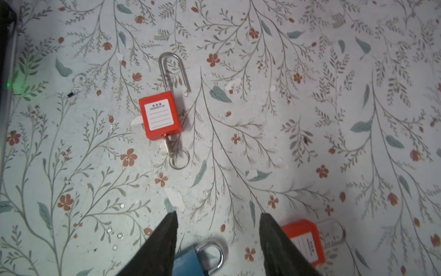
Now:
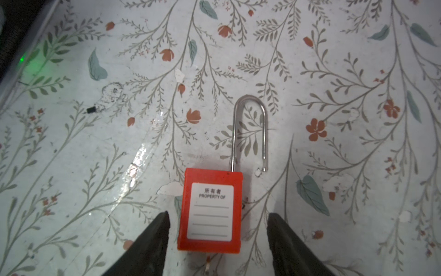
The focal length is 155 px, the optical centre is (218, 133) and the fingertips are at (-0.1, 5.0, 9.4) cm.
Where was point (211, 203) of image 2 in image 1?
[158, 110]
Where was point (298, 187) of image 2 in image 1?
[210, 94]
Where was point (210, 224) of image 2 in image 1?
[160, 120]
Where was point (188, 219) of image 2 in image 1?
[147, 121]
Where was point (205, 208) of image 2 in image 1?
[155, 114]
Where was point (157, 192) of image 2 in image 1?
[130, 125]
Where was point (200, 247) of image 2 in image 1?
[159, 132]
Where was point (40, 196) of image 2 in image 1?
[59, 152]
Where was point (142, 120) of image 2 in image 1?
[105, 89]
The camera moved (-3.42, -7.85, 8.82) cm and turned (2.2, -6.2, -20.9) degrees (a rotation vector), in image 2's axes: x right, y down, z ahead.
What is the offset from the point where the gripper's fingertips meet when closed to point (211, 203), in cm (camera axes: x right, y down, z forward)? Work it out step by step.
In image 1: (158, 110)
Lens distortion: small
Without the rotation = (158, 110) rotated by (-2.2, 6.2, 20.9) degrees = (187, 100)
Disparity in y = 100 - 203 = -103 px
Pixels from centre = 100 - 133 = -33 px
Depth = (focal length * move down - pixels from centre * move ahead) / disparity = (155 * (-7.85) - (-33) * 8.82) / (-103) = (-1216.75 - (-291.06)) / (-103) = -925.69 / (-103) = 9.0 cm
Right of the camera ≈ -0.4 cm
Down from the camera ≈ 3.8 cm
Offset = (right, down, depth) - fingertips = (-0.4, 3.8, 9.0) - (-0.1, 5.0, 9.4) = (-0.3, -1.2, -0.4) cm
Between the fingers? maybe
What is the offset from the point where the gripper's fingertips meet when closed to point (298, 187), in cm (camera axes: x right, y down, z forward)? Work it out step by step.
In image 1: (210, 94)
Lens distortion: small
Without the rotation = (210, 94) rotated by (-2.2, 6.2, 20.9) degrees = (240, 103)
Disparity in y = 103 - 187 = -84 px
Pixels from centre = 103 - 133 = -30 px
Depth = (focal length * move down - pixels from centre * move ahead) / disparity = (155 * (-7.85) - (-30) * 8.82) / (-84) = (-1216.75 - (-264.6)) / (-84) = -952.15 / (-84) = 11.3 cm
Right of the camera ≈ 5.7 cm
Down from the camera ≈ 3.7 cm
Offset = (right, down, depth) - fingertips = (5.7, 3.7, 11.3) - (-0.1, 5.0, 9.4) = (5.8, -1.3, 1.9) cm
Between the fingers? no
